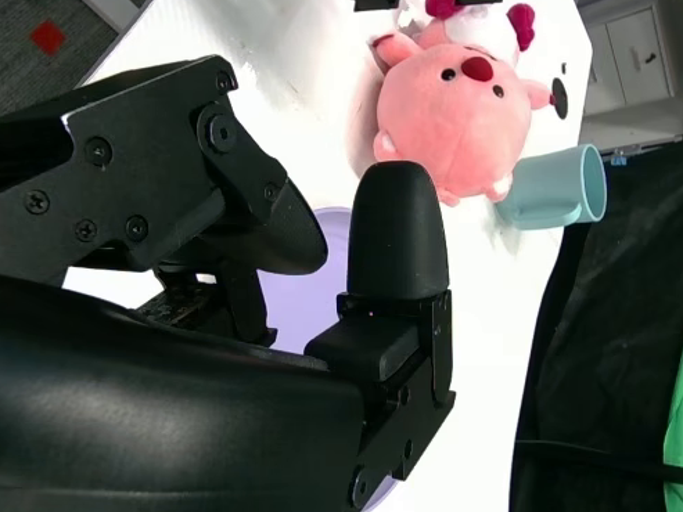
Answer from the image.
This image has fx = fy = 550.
[request] Please tell me the depth of the spot at pixel <477, 110> as seen from the camera.
A) 295 cm
B) 37 cm
C) 73 cm
D) 147 cm
[reply] B)
[request] How far off is the spot at pixel <383, 50> from the spot at pixel <394, 508>?
A) 36 cm
B) 18 cm
[reply] A)
[request] Is it the case that the spot at pixel <485, 140> lies farther from the camera than the spot at pixel <383, 50>?
A) Yes
B) No
[reply] B)
